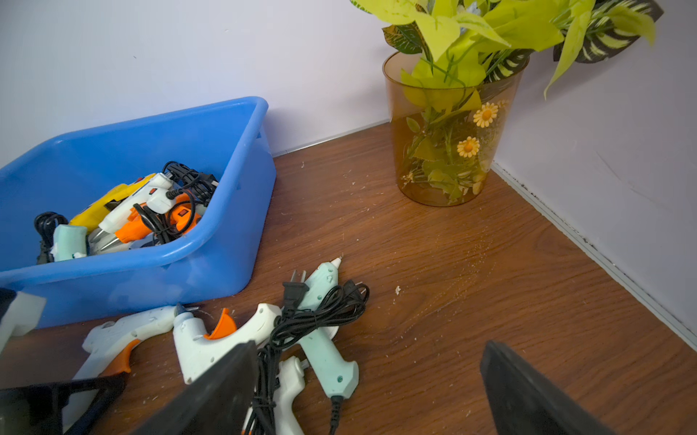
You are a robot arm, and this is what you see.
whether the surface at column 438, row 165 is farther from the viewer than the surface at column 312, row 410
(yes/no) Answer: yes
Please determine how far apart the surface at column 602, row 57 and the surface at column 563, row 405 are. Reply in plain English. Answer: The real-world distance between the surface at column 602, row 57 and the surface at column 563, row 405 is approximately 31 cm.
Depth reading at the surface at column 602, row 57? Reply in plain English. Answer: Along the camera's viewing axis, the surface at column 602, row 57 is 23 cm out.
